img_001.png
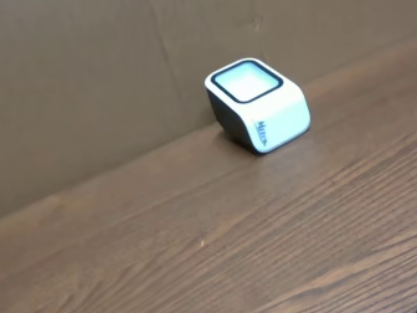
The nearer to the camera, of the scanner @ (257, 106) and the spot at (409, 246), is the spot at (409, 246).
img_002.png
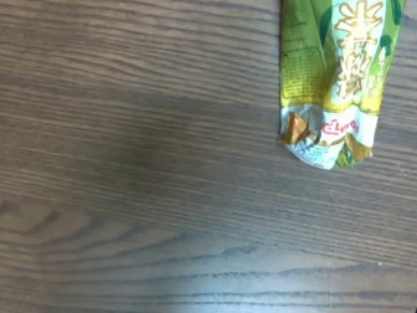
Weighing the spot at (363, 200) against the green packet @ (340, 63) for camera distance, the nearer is the green packet @ (340, 63).
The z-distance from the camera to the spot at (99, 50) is 26 centimeters.
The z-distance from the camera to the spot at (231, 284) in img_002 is 28 centimeters.
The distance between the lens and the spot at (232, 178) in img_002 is 27 centimeters.
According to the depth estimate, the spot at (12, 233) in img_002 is 29 centimeters from the camera.
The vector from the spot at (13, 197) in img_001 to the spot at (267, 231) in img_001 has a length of 42 centimeters.
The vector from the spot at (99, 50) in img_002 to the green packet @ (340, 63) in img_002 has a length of 15 centimeters.
